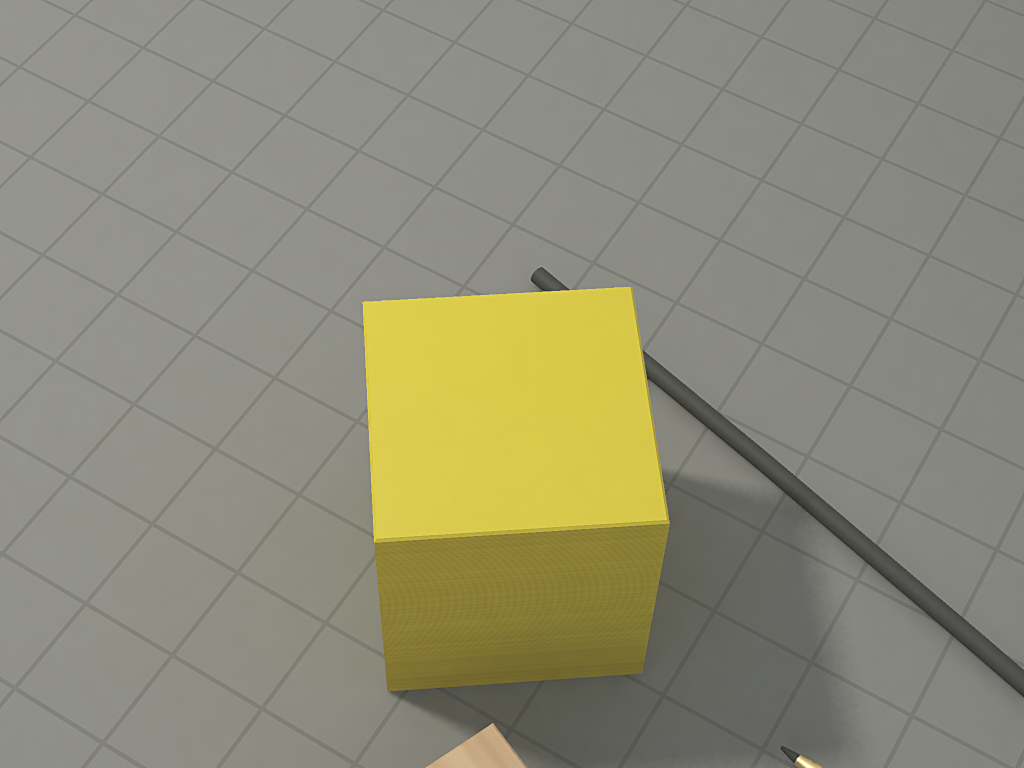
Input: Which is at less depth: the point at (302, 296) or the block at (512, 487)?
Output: block at (512, 487)
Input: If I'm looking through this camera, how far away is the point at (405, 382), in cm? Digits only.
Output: 35.0
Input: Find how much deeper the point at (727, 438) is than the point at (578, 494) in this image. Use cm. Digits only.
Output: 8.3
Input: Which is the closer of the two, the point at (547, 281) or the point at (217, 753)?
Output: point at (217, 753)
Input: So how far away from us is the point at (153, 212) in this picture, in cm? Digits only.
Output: 46.0
